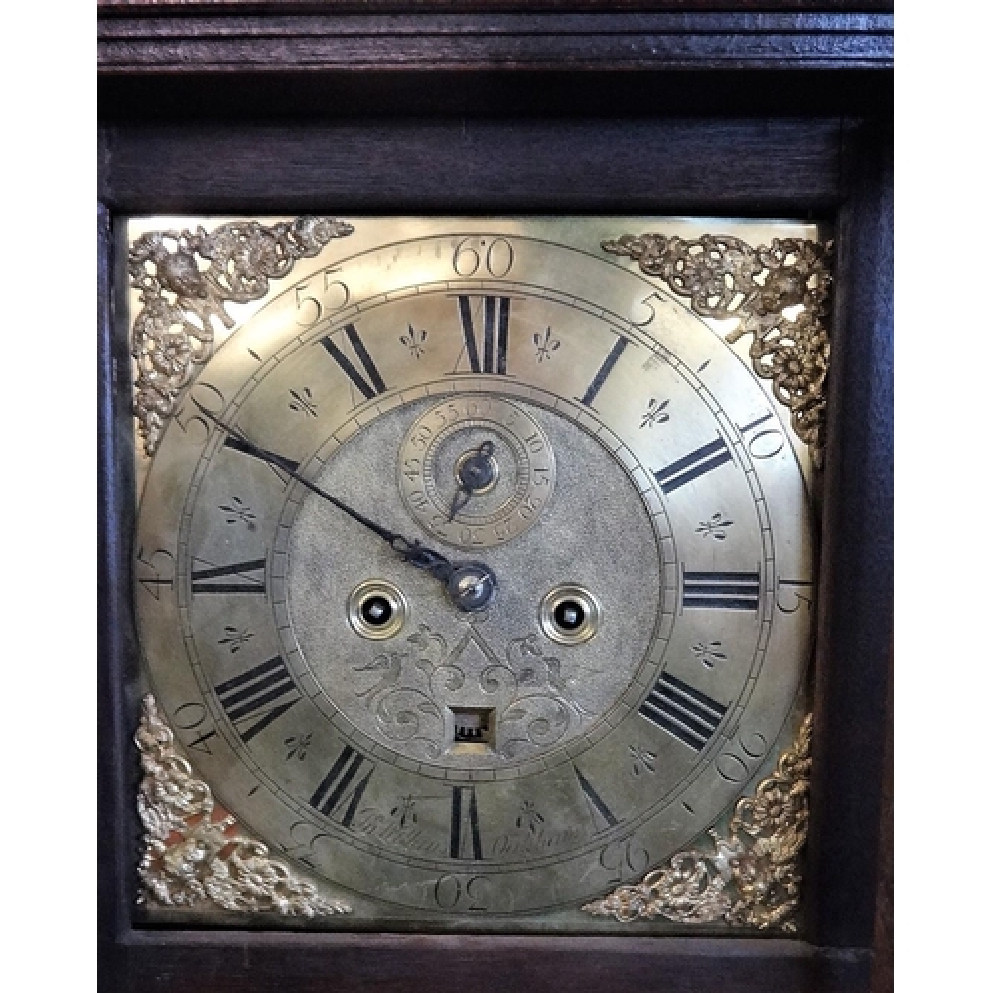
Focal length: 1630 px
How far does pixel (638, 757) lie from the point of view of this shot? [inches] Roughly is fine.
27 inches
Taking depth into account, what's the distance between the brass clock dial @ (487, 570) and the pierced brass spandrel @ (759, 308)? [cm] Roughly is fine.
16 centimetres
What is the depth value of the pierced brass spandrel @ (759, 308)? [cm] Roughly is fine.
68 centimetres
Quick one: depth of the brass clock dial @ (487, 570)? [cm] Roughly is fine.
68 centimetres
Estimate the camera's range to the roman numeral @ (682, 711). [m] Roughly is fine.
0.68 metres
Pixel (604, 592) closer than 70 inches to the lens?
yes
